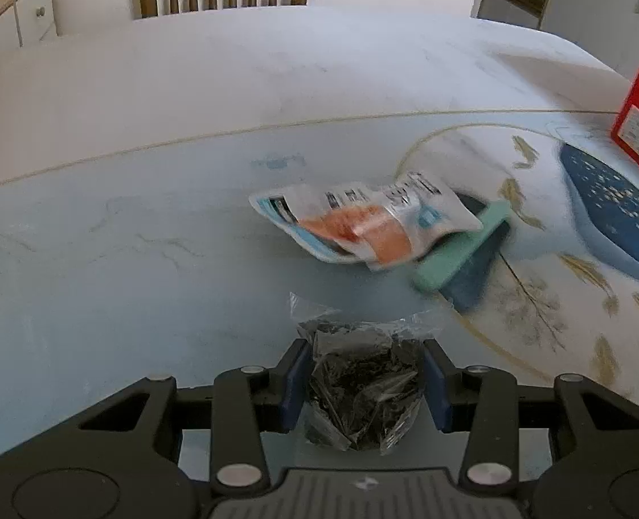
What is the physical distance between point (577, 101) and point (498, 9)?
9.167 ft

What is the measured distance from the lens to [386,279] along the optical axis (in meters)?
0.208

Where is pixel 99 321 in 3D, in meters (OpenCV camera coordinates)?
(-0.103, 0.029, 0.179)

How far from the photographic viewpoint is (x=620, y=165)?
1.038 feet

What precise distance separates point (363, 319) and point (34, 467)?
0.505 ft

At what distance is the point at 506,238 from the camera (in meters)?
0.235

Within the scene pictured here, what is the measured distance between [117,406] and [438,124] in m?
0.304

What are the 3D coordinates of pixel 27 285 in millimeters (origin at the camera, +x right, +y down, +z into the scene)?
(-155, 14, 186)

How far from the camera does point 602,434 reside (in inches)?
2.39

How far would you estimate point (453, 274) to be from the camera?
213mm

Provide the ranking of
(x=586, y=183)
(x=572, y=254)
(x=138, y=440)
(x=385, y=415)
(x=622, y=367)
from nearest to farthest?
(x=138, y=440) → (x=385, y=415) → (x=622, y=367) → (x=572, y=254) → (x=586, y=183)

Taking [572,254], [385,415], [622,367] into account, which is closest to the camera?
[385,415]

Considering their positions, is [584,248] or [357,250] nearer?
[357,250]

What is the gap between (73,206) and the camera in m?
0.226

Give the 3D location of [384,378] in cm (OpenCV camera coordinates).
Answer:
(2.2, 4.2, 14.4)

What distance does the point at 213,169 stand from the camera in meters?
0.256

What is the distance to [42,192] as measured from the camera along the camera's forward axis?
232 mm

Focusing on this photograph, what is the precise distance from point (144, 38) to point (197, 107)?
0.190 m

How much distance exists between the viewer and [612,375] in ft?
0.574

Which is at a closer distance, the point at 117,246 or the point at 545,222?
the point at 117,246

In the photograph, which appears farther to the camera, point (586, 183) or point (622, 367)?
point (586, 183)

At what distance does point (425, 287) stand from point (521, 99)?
0.289 m
